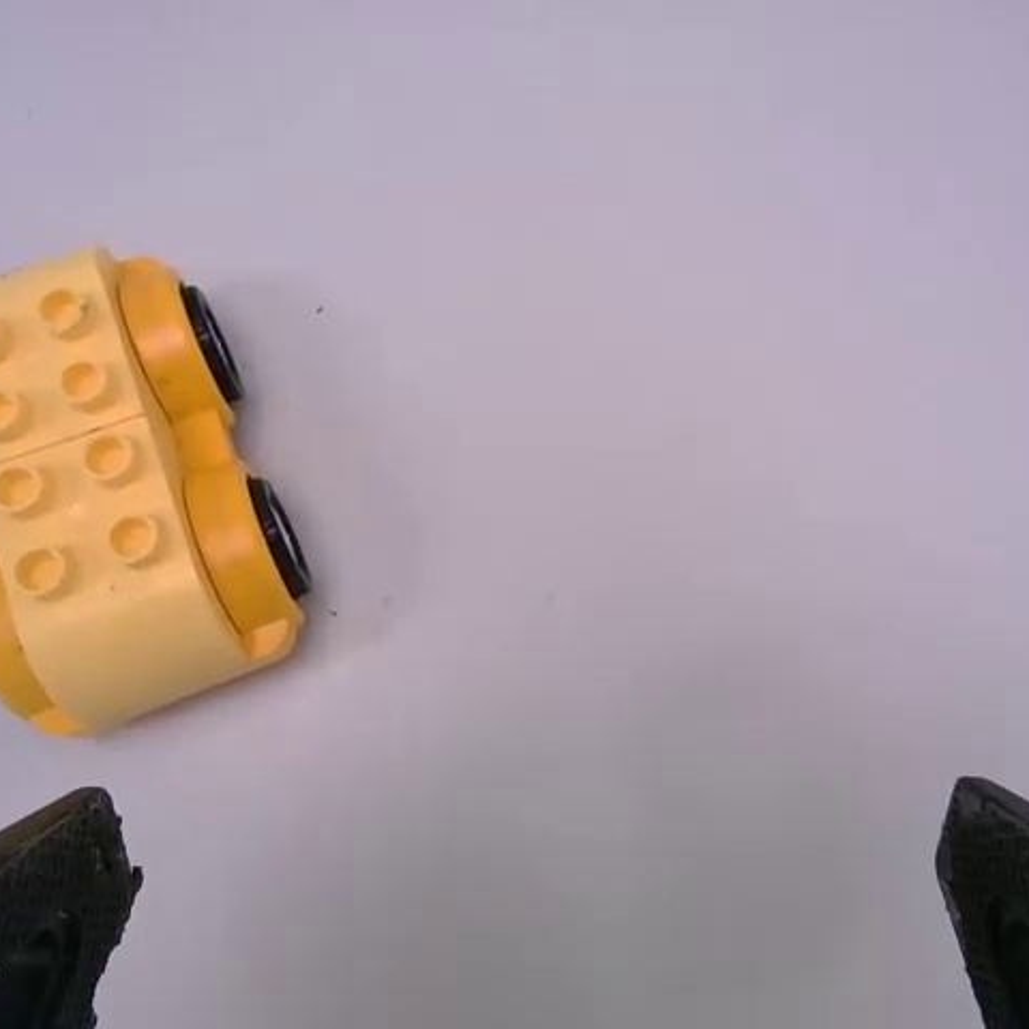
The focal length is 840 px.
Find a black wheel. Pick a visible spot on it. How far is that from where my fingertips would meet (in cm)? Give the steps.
Where the fingertips would meet: pixel (534, 832), depth ≈ 9.5 cm
Black wheel: pixel (275, 524), depth ≈ 16.1 cm
Forward = object depth − fingertip depth = 16.1 − 9.5 = 6.6 cm
Right of the fingertips ≈ -4.9 cm
Down from the fingertips ≈ -3.5 cm
Total distance = √(forward² + right² + down²) = √(6.6² + (-4.9)² + (-3.5)²) = 8.9 cm
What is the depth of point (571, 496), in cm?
19.5
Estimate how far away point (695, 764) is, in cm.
18.0
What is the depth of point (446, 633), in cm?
18.4
